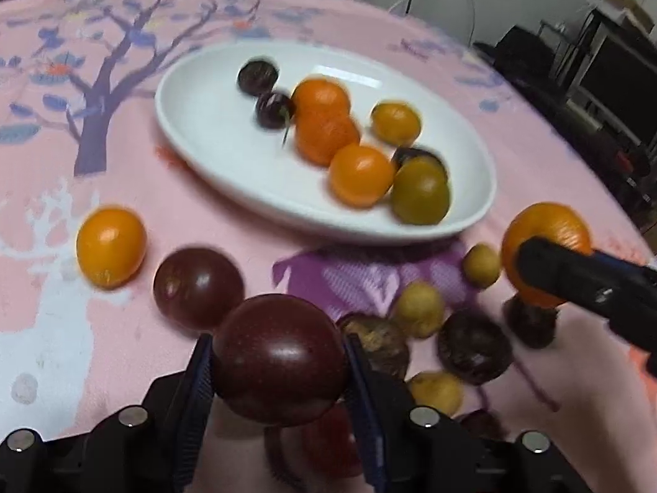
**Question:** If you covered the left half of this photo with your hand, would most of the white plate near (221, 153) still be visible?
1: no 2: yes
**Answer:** 1: no

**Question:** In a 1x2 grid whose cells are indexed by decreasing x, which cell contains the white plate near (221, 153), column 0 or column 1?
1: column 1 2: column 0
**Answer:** 1: column 1

